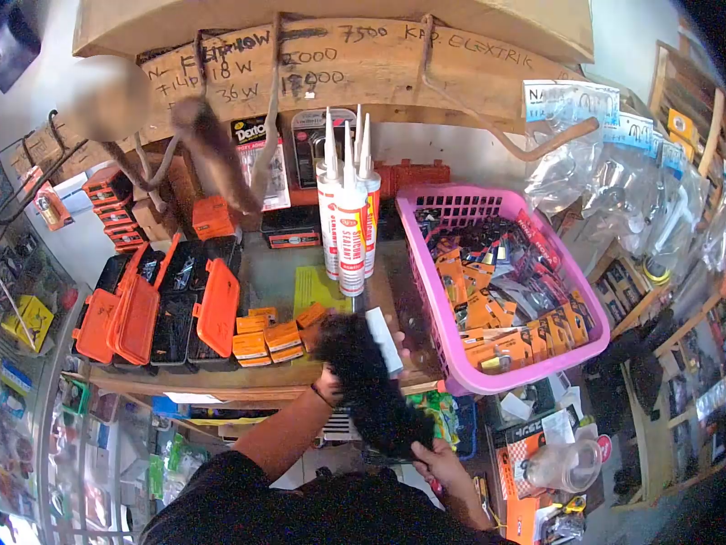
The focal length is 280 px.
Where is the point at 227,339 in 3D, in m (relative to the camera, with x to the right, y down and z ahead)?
(-0.197, 0.099, 0.367)

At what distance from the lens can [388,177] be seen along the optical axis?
0.625 m

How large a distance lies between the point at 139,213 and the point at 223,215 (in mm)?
200

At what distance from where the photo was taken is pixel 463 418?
0.758 meters

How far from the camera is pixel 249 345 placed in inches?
15.27

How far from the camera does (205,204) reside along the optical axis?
0.516 m

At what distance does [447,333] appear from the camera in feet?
1.075

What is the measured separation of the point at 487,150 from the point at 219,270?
2.088ft

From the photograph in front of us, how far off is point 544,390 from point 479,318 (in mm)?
650

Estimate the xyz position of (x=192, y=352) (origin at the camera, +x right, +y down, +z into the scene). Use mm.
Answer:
(-282, 135, 390)

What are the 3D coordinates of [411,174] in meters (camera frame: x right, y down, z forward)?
(0.118, -0.229, 0.625)

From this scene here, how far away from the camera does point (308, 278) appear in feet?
2.451

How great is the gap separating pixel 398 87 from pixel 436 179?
46.3 centimetres

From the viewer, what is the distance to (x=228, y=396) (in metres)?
0.415

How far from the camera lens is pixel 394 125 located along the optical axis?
1.797ft

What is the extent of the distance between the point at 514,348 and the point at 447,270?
0.548 ft

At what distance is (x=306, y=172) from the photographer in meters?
0.562
